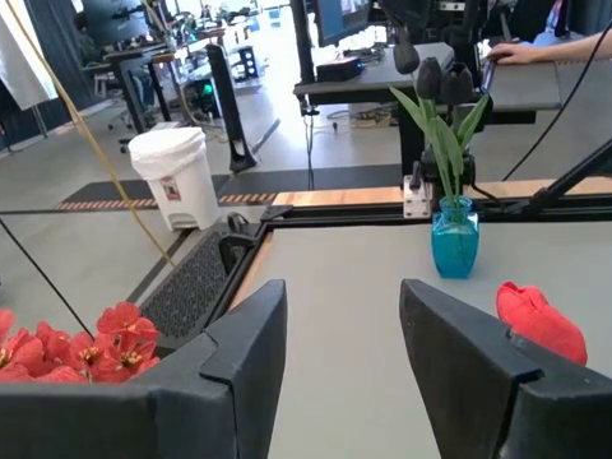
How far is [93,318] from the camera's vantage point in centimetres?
203.9

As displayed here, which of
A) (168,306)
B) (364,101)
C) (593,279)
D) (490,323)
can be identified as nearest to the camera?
(490,323)

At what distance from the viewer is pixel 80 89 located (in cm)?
493.1

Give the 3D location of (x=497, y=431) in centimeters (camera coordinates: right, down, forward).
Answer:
(2.9, 3.1, 6.2)

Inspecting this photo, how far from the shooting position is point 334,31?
1.221 metres

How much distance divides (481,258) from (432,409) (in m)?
0.648

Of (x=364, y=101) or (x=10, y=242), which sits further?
(x=10, y=242)

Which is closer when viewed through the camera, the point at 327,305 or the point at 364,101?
the point at 327,305

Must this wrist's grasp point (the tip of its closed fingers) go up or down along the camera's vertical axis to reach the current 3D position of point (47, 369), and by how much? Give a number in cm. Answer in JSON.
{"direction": "down", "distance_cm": 4.9}

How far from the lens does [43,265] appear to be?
2.562m

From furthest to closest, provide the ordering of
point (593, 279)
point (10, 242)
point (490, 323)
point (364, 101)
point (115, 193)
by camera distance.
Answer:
point (115, 193), point (10, 242), point (364, 101), point (593, 279), point (490, 323)

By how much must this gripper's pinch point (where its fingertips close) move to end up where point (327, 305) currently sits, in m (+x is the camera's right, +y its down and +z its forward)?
(0.022, 0.098, 0.533)

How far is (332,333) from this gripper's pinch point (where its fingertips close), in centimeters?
49.9

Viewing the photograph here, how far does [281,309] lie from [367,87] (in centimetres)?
124.5

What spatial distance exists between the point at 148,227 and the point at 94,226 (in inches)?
17.60

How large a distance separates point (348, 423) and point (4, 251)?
314.5cm

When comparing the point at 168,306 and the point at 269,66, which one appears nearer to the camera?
the point at 168,306

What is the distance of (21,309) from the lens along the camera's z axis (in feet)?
7.198

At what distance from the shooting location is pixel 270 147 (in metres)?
3.731

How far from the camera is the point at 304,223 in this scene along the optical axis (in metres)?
0.850

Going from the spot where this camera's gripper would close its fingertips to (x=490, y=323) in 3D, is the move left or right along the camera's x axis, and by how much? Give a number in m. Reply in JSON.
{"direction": "right", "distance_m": 0.024}

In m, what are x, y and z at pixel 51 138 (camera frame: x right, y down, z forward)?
(-3.206, -1.149, 5.173)

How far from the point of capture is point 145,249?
100.33 inches

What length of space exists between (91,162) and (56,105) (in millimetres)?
1672

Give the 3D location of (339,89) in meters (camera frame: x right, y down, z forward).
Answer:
(0.104, -0.431, 1.276)

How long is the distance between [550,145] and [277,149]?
6.910 feet

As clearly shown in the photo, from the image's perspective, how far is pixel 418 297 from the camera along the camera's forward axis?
9.1 centimetres
